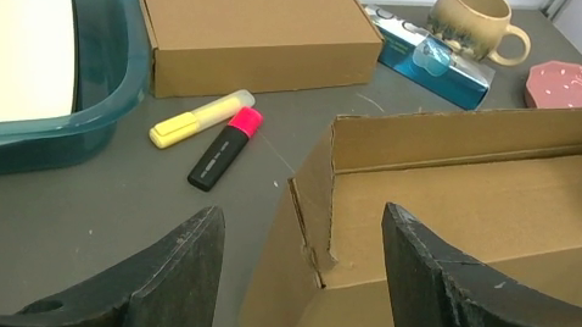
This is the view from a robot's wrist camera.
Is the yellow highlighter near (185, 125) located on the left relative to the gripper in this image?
Yes.
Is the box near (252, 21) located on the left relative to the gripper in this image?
Yes.
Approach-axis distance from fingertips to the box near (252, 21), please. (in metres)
0.358 meters.
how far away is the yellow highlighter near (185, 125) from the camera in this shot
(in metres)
0.457 meters.
